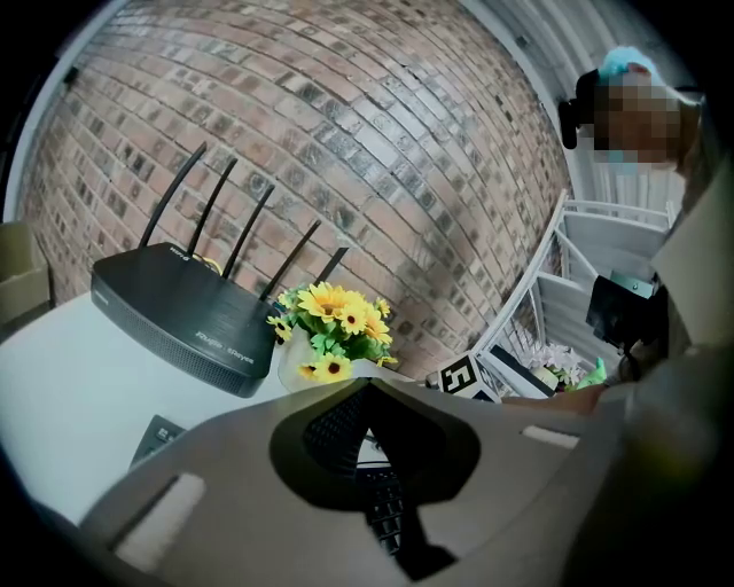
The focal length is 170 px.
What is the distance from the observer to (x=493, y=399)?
0.175 m

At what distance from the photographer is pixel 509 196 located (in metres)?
0.478

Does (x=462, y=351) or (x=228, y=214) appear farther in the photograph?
(x=462, y=351)

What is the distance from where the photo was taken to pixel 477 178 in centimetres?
42.2

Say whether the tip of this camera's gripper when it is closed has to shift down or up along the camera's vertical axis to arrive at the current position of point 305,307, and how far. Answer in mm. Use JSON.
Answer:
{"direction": "up", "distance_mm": 34}

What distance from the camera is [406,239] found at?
0.424 metres

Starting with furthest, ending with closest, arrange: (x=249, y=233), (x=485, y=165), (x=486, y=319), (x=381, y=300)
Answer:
(x=486, y=319) → (x=485, y=165) → (x=249, y=233) → (x=381, y=300)

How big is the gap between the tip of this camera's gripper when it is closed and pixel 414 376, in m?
0.595

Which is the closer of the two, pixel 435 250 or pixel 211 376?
pixel 211 376

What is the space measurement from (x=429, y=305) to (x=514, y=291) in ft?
1.382

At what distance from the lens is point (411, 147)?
34.9 centimetres

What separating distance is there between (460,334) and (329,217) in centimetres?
60.3

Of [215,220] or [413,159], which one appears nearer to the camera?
[215,220]

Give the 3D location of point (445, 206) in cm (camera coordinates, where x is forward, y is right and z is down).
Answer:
(42.4, 22.4, -23.5)

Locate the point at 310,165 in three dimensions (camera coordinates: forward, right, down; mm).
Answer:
(311, -114, -268)

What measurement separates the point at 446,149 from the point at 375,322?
50.0cm

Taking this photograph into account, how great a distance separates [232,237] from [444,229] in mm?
529

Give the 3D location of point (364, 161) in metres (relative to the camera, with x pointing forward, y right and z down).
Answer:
(0.336, 0.000, -0.296)

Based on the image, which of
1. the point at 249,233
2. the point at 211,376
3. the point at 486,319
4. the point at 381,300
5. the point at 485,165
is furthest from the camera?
the point at 486,319

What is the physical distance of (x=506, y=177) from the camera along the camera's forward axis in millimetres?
449

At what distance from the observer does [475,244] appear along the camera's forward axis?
0.494 meters

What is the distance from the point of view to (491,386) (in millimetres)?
182

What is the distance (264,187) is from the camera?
0.299 meters

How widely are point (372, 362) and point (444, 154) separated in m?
0.639

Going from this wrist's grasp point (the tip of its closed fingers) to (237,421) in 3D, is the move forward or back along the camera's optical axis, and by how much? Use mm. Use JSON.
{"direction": "back", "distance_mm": 66}

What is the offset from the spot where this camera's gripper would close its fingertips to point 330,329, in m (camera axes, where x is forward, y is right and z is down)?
(0.091, -0.048, -0.009)

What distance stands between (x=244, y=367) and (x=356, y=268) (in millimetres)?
310
